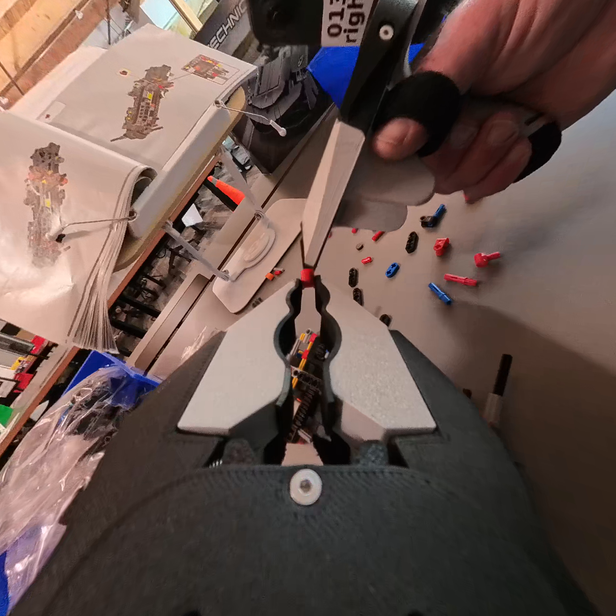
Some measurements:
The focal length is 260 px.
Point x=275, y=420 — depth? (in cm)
7.0

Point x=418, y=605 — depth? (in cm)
3.7

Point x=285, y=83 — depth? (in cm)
56.3

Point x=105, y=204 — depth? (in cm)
28.3

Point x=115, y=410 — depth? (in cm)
27.8

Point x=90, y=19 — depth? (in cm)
440.0

